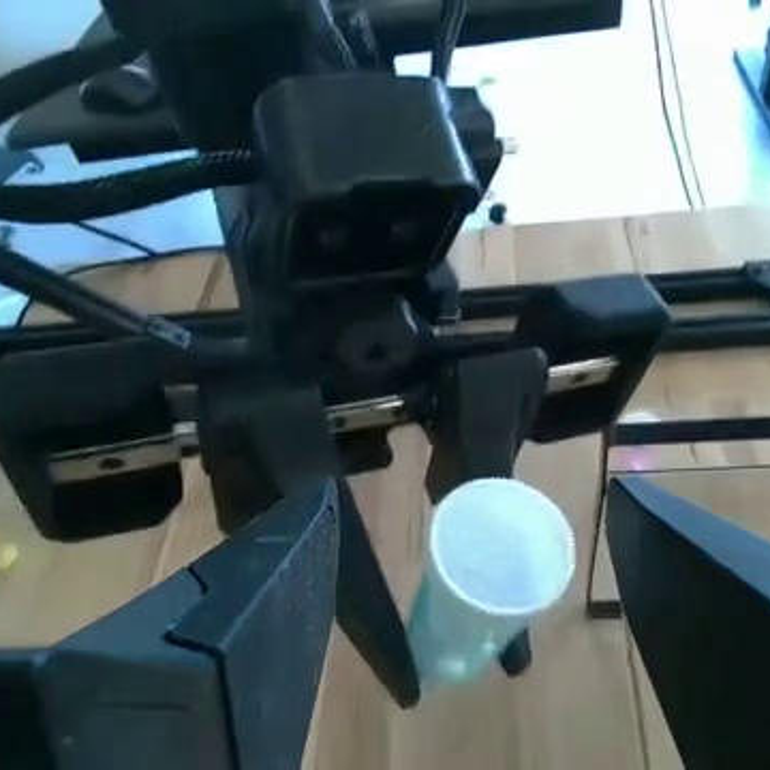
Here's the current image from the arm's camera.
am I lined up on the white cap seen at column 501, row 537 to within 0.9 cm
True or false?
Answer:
false
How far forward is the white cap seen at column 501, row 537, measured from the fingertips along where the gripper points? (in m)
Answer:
0.019 m
